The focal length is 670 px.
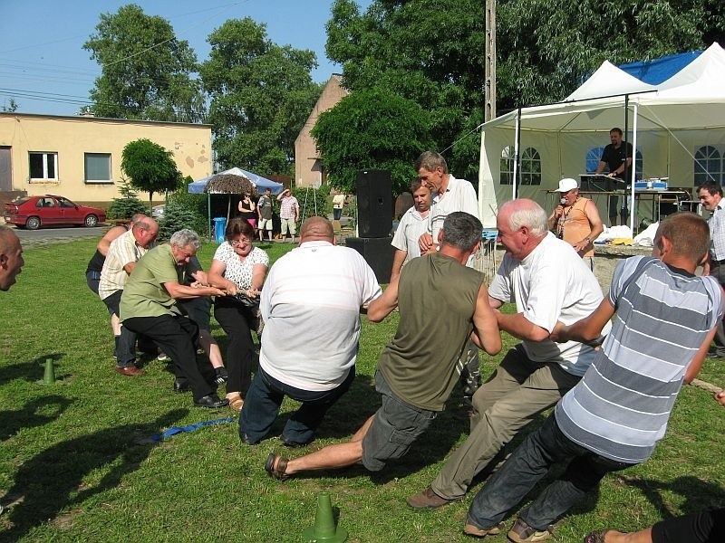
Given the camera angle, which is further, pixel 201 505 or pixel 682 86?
pixel 682 86

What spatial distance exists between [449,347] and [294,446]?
1.77 meters

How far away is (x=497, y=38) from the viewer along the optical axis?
914 inches

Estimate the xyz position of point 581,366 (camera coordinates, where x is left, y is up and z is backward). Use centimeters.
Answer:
(-127, -55, -389)

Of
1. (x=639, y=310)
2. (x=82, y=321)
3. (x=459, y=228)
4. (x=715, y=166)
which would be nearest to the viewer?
(x=639, y=310)

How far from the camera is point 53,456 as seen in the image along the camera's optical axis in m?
4.80

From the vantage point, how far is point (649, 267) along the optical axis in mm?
2994

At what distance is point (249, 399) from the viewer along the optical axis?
4797 mm

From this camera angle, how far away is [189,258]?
6.20 metres

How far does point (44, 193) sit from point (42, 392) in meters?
32.7

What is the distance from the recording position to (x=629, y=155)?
14.3m

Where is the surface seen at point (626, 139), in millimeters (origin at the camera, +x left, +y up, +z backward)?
(-5028, 2510, -12766)

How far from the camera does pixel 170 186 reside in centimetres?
3206

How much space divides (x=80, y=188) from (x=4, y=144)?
4.16 m

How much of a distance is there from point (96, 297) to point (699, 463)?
10.4 meters

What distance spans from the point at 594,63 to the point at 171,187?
20.1 meters

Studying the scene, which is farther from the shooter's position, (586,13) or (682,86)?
(586,13)

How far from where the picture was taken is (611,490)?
4.25m

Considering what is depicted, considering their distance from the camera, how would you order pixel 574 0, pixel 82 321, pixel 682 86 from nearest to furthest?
pixel 82 321
pixel 682 86
pixel 574 0

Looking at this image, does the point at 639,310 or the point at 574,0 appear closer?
the point at 639,310

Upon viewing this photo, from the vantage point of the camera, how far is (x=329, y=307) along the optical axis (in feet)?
13.6

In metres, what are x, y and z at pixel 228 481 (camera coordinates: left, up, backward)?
(0.88, -1.38, -4.42)

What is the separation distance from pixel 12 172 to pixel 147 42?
35910 mm
